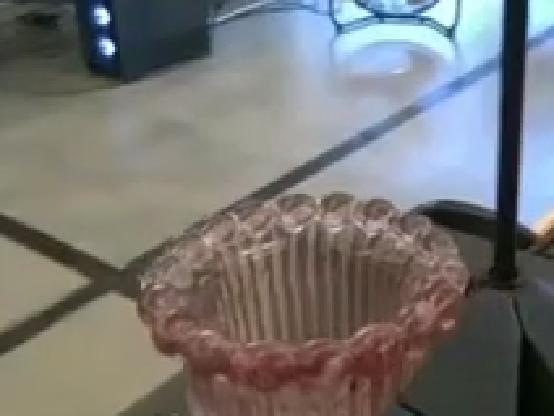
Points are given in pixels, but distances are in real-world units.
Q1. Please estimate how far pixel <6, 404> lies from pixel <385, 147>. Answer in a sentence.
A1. A string stretched from pixel <6, 404> to pixel <385, 147> would measure 151 cm.

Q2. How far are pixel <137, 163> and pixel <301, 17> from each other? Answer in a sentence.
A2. The vector from pixel <137, 163> to pixel <301, 17> has a length of 174 cm.

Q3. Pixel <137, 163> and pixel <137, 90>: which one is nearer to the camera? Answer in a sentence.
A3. Comparing pixel <137, 163> with pixel <137, 90>, the nearer to the camera is pixel <137, 163>.

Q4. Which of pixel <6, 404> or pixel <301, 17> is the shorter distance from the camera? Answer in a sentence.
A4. Of pixel <6, 404> and pixel <301, 17>, the lower depth value goes to pixel <6, 404>.

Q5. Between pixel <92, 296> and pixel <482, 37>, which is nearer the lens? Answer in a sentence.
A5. For pixel <482, 37> versus pixel <92, 296>, closer to the camera is pixel <92, 296>.

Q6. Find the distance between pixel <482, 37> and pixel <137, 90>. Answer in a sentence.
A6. The Euclidean distance from pixel <482, 37> to pixel <137, 90> measures 158 cm.

